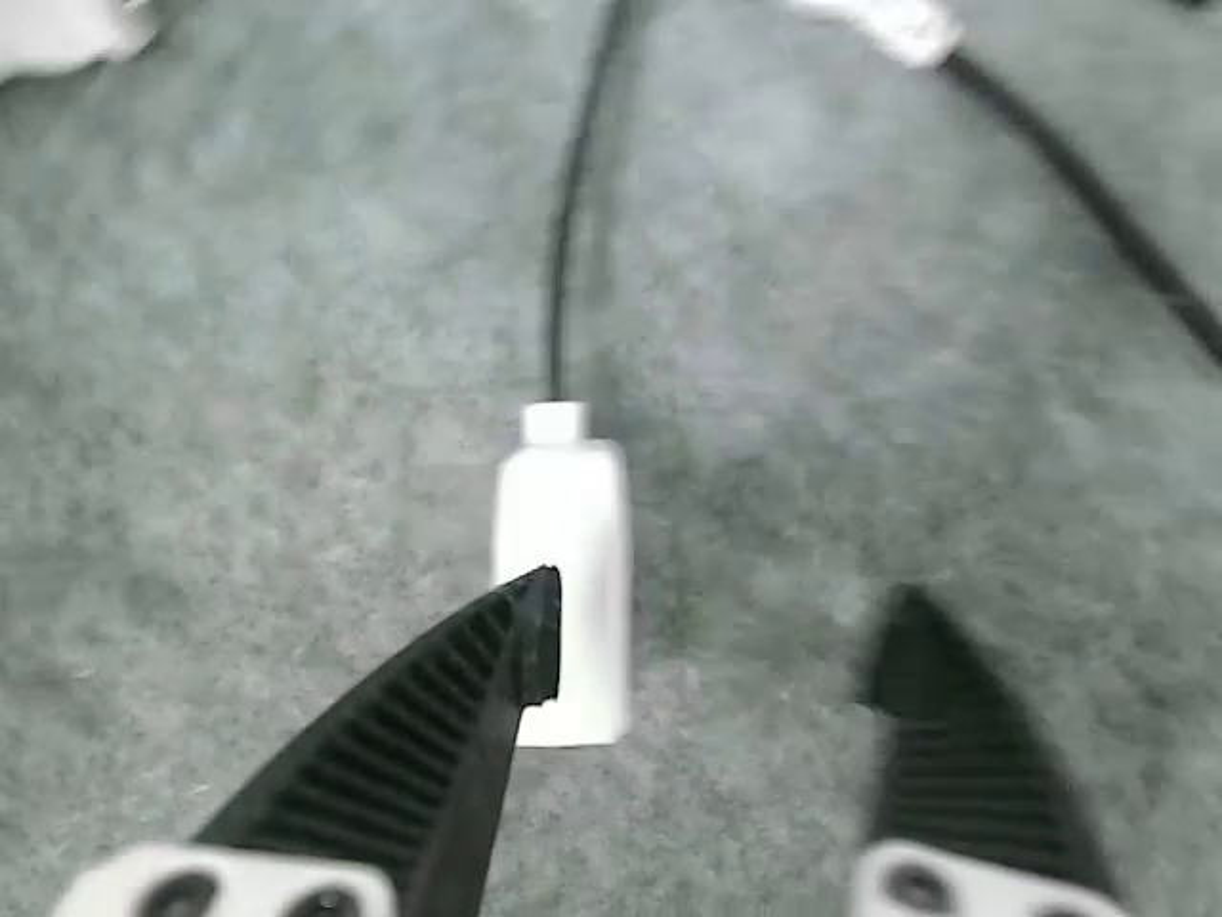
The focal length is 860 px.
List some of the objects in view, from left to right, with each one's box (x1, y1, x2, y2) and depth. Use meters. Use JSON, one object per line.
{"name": "white object", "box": [52, 844, 397, 917], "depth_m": 0.070}
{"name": "black cable", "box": [542, 0, 632, 401], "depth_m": 0.161}
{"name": "black cable", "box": [941, 50, 1222, 369], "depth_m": 0.168}

